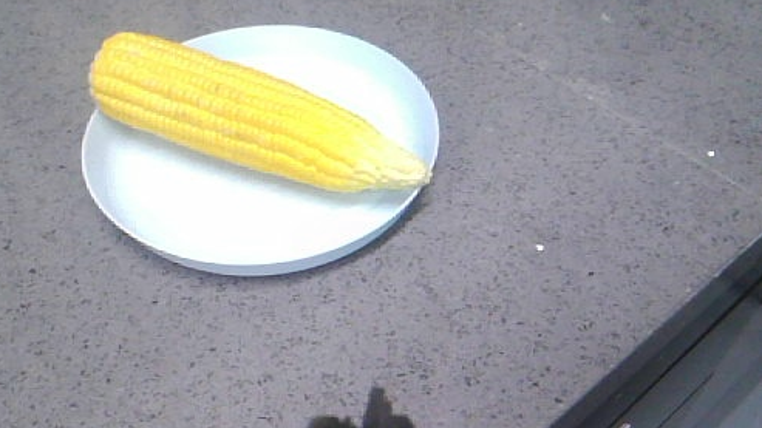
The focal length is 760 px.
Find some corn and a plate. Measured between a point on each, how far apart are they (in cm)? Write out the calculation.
Corn: pixel (224, 108), depth: about 36.2 cm
Plate: pixel (210, 215), depth: about 37.9 cm
Difference across the image: about 5.0 cm
Depth difference = 37.9 - 36.2 = 1.7 cm
Straight-line distance = sqrt(difference across the image^2 + depth difference^2) = sqrt(5.0^2 + 1.7^2) = 5.3 cm
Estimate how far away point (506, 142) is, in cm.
41.2
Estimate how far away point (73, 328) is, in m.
0.34
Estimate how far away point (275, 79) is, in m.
0.37
